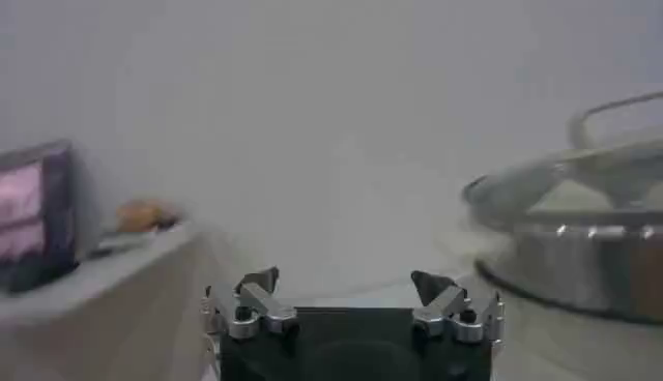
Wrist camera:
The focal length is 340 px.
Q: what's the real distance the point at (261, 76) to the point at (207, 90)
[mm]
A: 87 mm
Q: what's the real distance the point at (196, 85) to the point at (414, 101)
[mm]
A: 335 mm
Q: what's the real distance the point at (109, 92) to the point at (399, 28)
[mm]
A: 456 mm
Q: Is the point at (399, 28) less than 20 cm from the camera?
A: nope
